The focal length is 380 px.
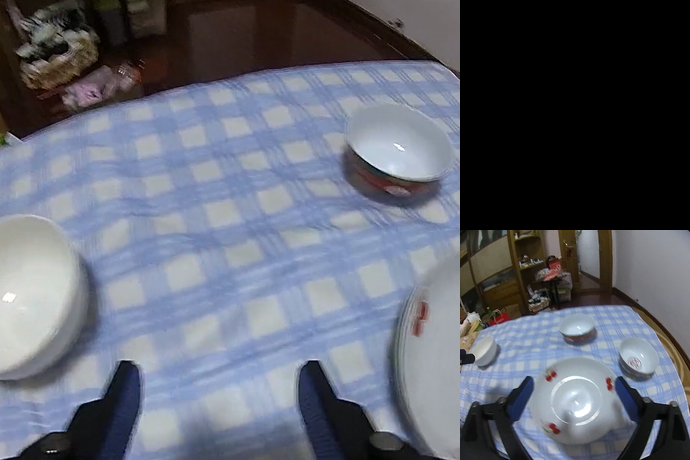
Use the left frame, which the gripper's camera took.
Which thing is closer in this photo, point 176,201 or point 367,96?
point 176,201

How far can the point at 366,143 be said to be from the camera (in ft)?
1.188

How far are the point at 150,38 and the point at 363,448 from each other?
1.674 metres

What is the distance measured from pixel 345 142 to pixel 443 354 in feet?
0.795

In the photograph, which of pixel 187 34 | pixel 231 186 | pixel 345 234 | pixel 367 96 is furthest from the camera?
pixel 187 34

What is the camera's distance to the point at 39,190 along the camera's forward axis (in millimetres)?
364

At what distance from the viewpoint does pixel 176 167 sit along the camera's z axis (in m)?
0.381

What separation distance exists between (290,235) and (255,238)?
0.029 m

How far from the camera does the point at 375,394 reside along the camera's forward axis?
0.798ft

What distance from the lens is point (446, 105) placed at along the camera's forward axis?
1.469 ft

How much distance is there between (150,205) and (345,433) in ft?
0.991

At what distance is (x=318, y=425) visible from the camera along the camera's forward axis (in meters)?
0.084

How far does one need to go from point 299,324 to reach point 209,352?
0.072 m

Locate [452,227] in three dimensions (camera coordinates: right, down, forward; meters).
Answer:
(0.219, -0.008, 0.325)

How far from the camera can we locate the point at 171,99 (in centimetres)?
44.0

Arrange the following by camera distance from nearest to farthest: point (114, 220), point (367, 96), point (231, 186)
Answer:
point (114, 220) < point (231, 186) < point (367, 96)

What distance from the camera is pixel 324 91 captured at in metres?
0.446

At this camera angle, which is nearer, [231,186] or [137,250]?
[137,250]

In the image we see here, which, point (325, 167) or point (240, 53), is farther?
point (240, 53)

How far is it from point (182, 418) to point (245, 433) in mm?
45

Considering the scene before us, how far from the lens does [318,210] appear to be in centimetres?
33.3

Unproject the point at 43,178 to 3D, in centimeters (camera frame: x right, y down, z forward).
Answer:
(-20.2, -6.1, 37.2)

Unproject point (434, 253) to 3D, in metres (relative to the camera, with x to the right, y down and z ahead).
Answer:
(0.181, 0.016, 0.298)
